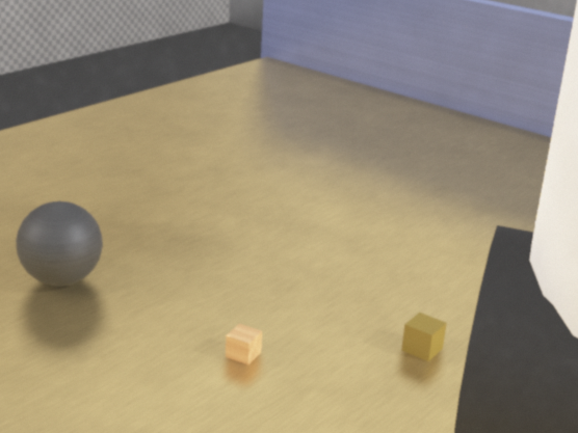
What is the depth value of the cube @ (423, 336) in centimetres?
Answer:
About 67.3 cm.
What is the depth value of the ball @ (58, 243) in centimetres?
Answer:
About 70.4 cm.
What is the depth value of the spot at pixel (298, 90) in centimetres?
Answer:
About 123.0 cm.
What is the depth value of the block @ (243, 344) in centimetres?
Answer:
About 65.4 cm.
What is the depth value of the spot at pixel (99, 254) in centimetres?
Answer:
About 73.3 cm.
